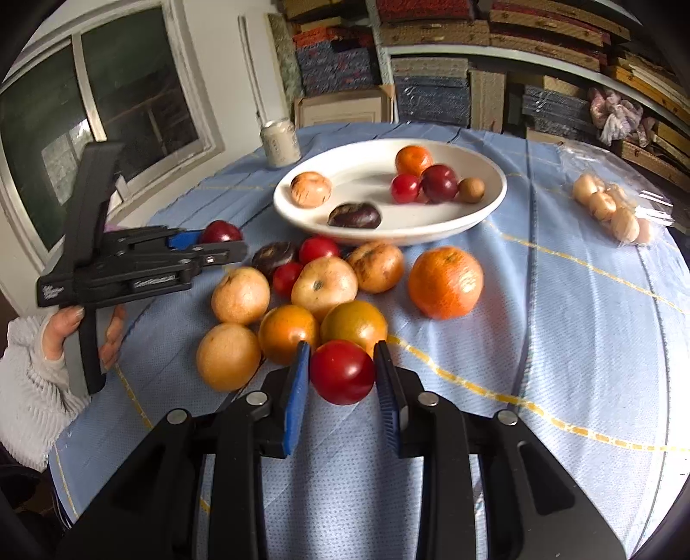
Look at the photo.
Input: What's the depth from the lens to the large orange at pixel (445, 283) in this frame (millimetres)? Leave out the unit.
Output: 147
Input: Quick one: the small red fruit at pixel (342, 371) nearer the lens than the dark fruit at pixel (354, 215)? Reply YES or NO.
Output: YES.
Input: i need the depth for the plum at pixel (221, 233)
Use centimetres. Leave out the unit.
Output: 21.9
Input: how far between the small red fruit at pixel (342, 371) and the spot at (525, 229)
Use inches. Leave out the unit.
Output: 9.4
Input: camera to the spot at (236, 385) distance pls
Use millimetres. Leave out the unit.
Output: 149
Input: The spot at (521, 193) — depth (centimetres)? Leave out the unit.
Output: 26.8
